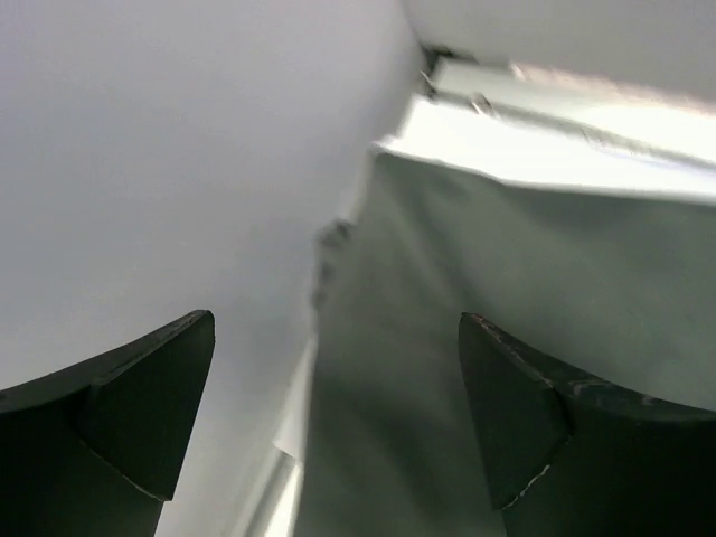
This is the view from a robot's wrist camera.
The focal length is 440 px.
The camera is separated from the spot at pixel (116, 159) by 6.0 inches.
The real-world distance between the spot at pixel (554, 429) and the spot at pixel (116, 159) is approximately 6.1 inches.
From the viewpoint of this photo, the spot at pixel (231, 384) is 10.7 inches away.
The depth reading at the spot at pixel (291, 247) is 10.6 inches.
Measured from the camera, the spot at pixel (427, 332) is 7.9 inches away.
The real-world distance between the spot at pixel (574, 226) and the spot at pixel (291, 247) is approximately 6.1 inches.
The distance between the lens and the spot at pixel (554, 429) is 3.1 inches.
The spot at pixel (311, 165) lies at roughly 9.9 inches from the camera.
